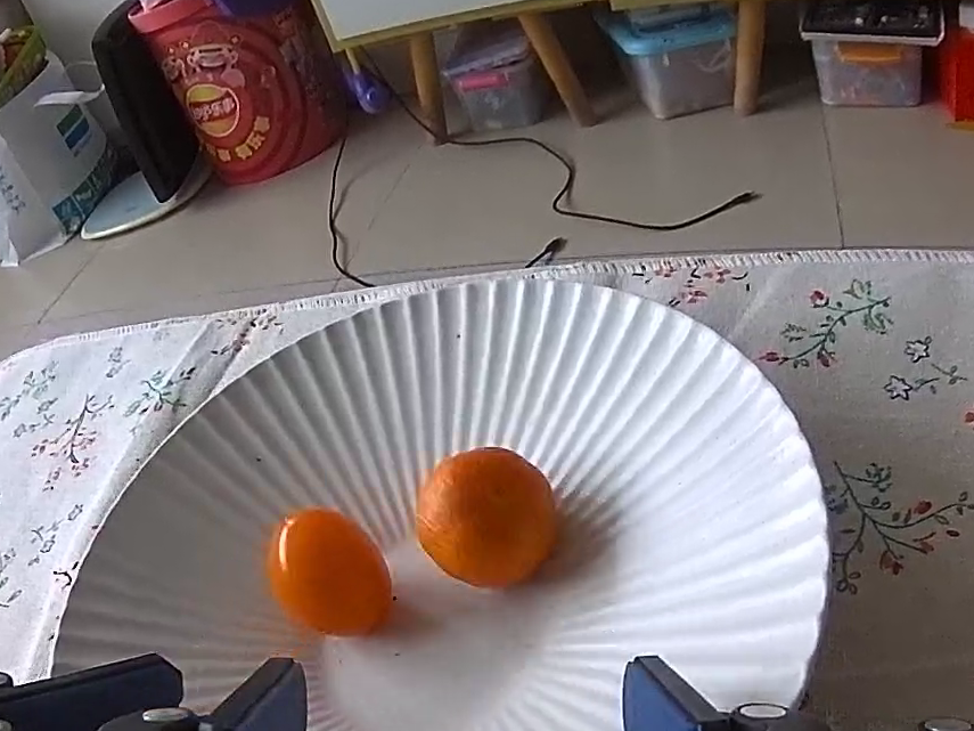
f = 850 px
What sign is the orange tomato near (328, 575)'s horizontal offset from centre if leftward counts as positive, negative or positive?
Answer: Positive
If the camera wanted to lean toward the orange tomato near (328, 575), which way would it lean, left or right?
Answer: Left
